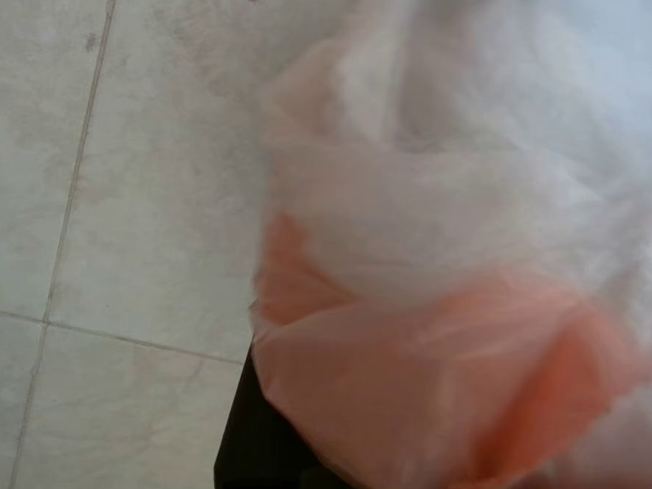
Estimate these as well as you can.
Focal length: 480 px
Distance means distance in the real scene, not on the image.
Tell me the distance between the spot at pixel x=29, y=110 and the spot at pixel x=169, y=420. 25.1 cm
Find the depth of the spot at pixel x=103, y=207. 31.5 cm
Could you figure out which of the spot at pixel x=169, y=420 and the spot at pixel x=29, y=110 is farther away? The spot at pixel x=169, y=420
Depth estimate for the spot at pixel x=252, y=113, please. 31.5 cm
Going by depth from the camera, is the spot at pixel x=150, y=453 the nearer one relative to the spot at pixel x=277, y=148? No
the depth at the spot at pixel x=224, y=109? 31.1 cm
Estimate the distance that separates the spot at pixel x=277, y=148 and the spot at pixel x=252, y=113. 2.8 cm
